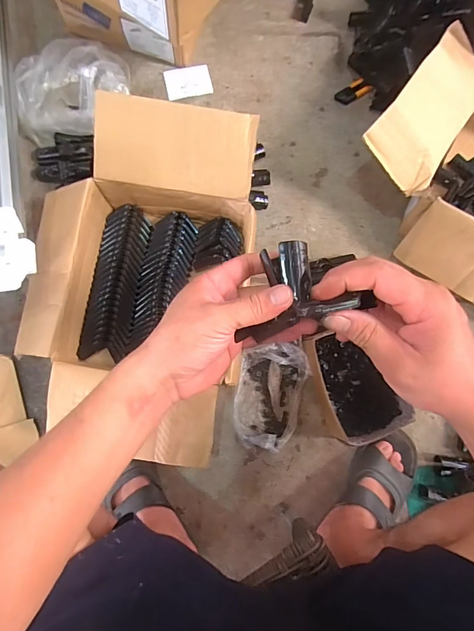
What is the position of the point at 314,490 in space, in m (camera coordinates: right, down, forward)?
(0.144, 0.324, 0.707)

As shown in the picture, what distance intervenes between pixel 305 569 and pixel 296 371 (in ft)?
1.067

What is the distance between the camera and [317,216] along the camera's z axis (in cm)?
78.1

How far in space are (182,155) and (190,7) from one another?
265 millimetres

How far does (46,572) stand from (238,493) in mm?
487

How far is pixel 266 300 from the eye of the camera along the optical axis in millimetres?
306

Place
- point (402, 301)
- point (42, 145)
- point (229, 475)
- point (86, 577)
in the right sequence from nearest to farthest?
point (402, 301) → point (86, 577) → point (229, 475) → point (42, 145)

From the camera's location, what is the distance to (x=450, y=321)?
25.3 centimetres

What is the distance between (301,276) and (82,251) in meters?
0.468

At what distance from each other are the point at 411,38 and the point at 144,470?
104.4 centimetres

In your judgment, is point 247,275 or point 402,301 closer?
point 402,301

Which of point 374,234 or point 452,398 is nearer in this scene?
point 452,398

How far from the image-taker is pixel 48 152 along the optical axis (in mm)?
783

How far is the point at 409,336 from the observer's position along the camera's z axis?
0.885ft

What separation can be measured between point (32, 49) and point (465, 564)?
1166 millimetres

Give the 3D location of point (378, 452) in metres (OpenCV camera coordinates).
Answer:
(0.253, 0.246, 0.682)

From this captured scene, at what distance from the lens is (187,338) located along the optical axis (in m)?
0.284

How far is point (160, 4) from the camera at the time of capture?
63.4 centimetres

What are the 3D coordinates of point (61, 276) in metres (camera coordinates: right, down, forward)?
(-0.284, -0.063, 0.618)

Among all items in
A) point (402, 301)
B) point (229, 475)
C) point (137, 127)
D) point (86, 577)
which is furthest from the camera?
point (229, 475)

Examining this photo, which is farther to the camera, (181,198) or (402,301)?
(181,198)

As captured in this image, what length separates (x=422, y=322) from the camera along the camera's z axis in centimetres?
25.9

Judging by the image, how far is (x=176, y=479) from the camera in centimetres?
70.2
